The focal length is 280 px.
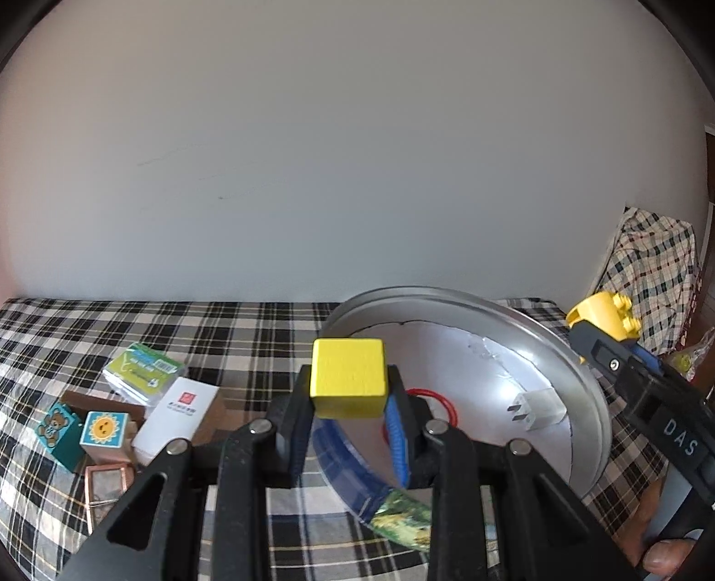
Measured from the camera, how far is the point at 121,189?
0.813 feet

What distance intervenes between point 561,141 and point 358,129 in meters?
0.374

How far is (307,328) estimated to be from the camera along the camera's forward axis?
322 mm

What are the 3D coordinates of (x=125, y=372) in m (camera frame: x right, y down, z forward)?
(-0.197, 0.067, 0.169)

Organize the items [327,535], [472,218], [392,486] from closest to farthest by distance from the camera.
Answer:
[392,486] → [327,535] → [472,218]

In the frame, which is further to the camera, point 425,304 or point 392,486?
point 425,304

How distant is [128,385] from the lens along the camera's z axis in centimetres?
16.0

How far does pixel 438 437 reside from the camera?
0.072m

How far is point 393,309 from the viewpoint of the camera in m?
0.306

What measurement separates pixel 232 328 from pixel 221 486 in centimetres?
27.3

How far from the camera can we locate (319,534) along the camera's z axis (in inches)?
4.72

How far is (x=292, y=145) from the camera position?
0.289m

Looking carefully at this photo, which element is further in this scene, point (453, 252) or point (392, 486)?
point (453, 252)

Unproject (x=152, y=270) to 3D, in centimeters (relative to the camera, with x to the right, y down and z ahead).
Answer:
(-27.5, -3.1, 30.3)

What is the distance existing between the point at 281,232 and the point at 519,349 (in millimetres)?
324

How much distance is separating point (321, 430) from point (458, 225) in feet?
1.113

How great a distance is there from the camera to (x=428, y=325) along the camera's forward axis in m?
0.329

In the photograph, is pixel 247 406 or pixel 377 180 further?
pixel 377 180

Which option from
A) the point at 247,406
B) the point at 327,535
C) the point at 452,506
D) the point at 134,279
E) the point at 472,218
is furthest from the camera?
the point at 472,218

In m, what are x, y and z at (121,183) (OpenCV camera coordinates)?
(-0.300, -0.143, 0.245)

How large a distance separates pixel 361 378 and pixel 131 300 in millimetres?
384

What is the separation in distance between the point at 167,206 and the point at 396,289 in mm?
295

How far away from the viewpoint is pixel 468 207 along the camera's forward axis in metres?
0.374
